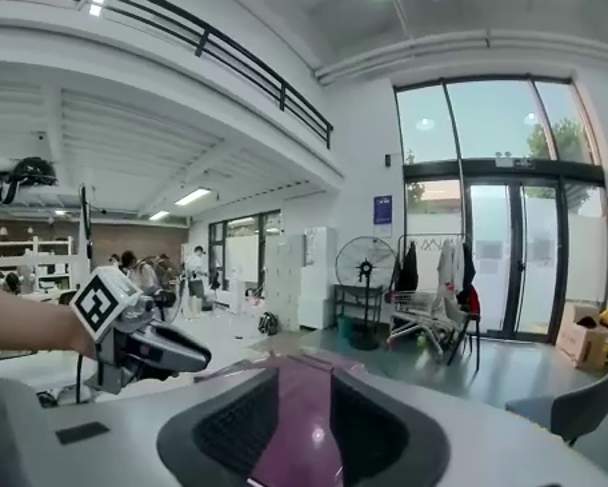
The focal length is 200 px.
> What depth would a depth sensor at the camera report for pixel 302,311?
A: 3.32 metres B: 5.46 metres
A
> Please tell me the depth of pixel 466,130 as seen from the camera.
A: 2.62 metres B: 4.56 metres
A
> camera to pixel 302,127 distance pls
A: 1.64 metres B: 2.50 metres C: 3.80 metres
B
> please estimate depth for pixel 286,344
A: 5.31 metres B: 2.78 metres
B
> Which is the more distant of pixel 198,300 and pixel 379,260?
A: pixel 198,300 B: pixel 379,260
A
